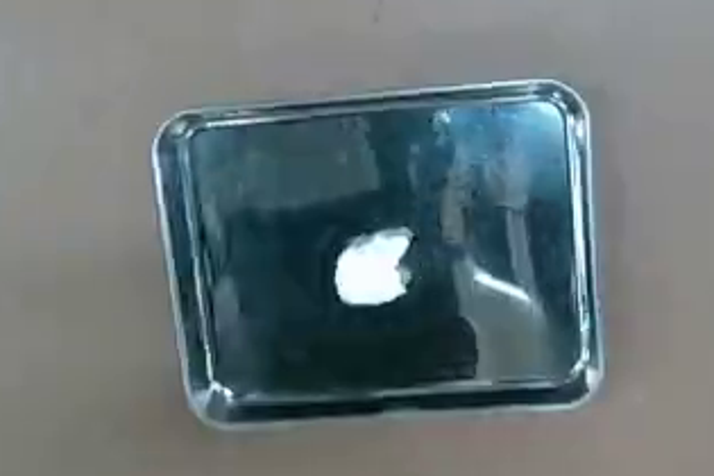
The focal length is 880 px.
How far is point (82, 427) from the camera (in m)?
0.587
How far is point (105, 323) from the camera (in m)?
0.575
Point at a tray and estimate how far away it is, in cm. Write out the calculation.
Location: (379, 250)
Endpoints: (167, 266), (593, 241)
Size in the image = √((593 − 167)² + (266 − 241)²) = 427 px
Actual size ≈ 26.9 cm
Depth = focal length × actual size ÷ size in the image = 880 × 26.9 ÷ 427 = 55.4 cm
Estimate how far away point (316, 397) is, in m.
0.569
